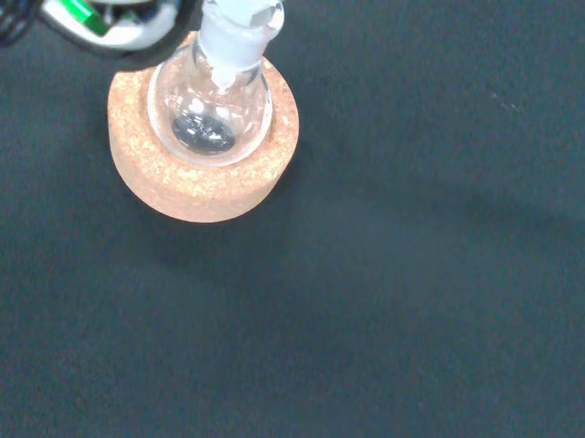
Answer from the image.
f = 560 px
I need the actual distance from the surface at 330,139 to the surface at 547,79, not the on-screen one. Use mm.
149 mm

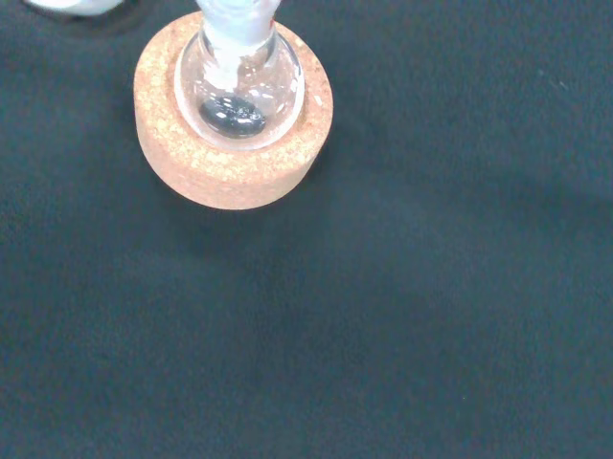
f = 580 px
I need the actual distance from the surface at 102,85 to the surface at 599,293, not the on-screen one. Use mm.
243 mm

